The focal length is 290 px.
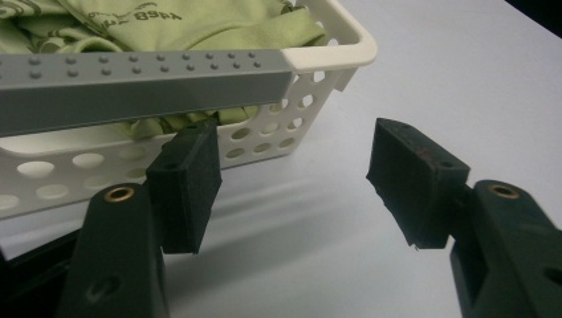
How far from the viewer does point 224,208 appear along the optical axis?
0.134 metres

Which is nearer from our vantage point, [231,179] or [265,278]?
[265,278]

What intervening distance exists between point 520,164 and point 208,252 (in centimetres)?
25.7

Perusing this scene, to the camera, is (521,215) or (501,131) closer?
(521,215)

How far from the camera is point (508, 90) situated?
31.9 centimetres

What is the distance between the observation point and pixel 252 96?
0.087 metres

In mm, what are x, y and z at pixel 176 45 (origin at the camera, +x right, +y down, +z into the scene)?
(-42, -46, 116)

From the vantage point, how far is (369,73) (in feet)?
0.828

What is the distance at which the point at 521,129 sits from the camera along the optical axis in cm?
27.4

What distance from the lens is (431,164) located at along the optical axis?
0.254ft

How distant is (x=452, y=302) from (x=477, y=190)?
99 mm

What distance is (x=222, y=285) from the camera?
114 mm

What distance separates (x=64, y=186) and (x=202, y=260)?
0.058m

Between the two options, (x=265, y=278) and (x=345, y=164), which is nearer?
(x=265, y=278)

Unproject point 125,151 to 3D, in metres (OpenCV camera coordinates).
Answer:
(-0.052, -0.003, 0.096)

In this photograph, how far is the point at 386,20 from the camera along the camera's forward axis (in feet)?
1.117
